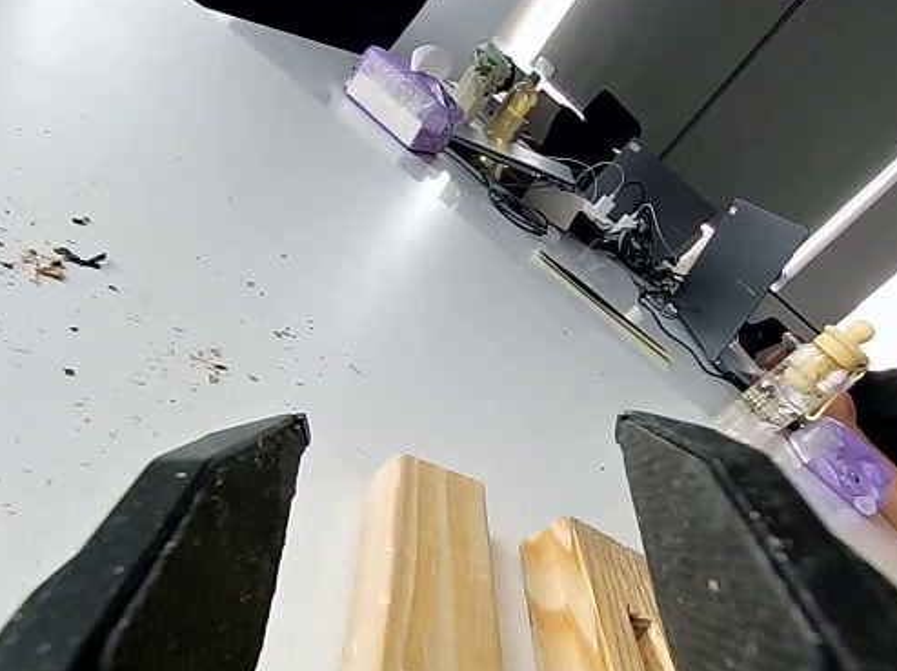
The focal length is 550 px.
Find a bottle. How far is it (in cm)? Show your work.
Position in the image: (796, 391)
Endpoints: (797, 350), (834, 397)
Span in pixels = √((834 − 797)² + (397 − 350)²) = 60 px
True span ≈ 8.1 cm
Distance = focal length × true span ÷ span in pixels = 550 × 8.1 ÷ 60 = 74.2 cm
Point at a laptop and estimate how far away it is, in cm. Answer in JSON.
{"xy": [746, 255], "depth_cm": 93.9}
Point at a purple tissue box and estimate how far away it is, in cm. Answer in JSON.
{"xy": [826, 446], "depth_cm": 75.7}
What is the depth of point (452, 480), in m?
0.177
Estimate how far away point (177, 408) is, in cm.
15.7
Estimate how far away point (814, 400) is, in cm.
78.4
